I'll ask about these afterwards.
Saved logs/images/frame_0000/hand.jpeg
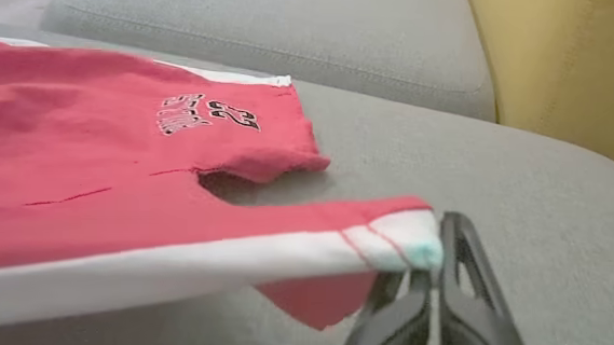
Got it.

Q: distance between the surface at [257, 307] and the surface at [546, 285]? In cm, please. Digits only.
17.1
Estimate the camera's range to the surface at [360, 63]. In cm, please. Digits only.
65.5
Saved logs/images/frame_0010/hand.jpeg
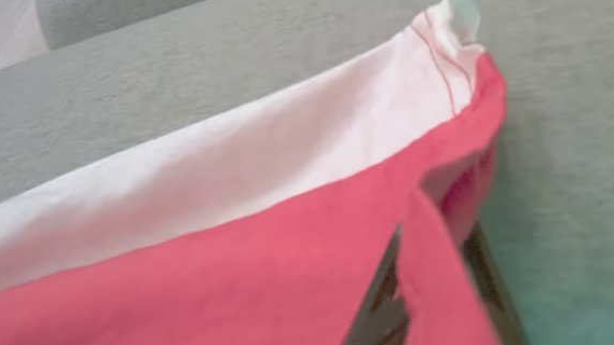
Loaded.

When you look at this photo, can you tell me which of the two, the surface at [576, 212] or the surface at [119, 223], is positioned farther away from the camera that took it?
surface at [119, 223]
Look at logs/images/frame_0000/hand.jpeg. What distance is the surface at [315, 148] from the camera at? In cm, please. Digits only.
36.1
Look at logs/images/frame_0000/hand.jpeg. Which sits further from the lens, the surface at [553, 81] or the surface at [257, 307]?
surface at [553, 81]
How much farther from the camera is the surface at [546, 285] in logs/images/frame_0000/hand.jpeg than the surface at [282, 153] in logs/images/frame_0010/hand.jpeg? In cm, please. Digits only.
15.9
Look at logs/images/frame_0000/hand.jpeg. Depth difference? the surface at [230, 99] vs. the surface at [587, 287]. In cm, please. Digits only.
8.4
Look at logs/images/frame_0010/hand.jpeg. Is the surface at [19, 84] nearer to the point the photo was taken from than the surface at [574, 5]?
Nope.
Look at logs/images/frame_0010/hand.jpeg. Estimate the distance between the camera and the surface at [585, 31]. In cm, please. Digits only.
13.4
